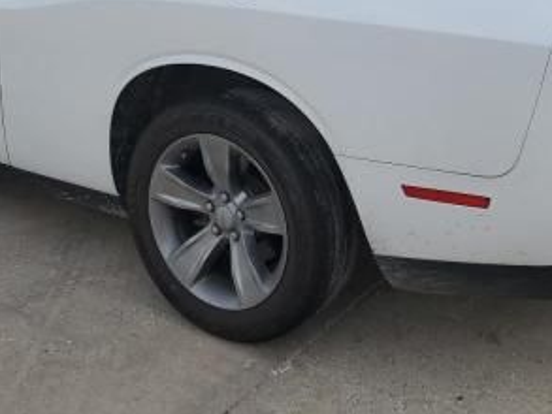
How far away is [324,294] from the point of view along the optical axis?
9.37 ft

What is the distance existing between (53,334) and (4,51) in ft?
3.08

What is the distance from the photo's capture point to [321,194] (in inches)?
107

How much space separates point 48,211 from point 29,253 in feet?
1.31

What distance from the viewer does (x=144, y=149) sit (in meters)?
3.02

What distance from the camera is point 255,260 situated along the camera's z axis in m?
3.01

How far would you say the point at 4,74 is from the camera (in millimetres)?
3341

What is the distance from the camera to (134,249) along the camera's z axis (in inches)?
149

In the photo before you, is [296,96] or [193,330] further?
[193,330]

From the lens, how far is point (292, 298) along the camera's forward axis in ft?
9.39

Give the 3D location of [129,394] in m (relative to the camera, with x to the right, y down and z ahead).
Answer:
(-0.41, 0.52, 2.86)

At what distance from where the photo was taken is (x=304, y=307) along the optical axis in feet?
9.42

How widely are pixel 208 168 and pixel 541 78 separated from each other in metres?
1.05

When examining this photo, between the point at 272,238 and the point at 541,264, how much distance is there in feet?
2.70

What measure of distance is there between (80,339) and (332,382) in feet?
2.63

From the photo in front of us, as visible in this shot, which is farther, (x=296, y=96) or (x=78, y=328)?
(x=78, y=328)

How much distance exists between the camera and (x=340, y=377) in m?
2.94

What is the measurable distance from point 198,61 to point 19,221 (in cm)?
152

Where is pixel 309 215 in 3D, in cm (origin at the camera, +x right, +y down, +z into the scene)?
(9, 2, 272)

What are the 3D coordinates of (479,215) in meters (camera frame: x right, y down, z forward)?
(0.49, 0.02, 2.50)
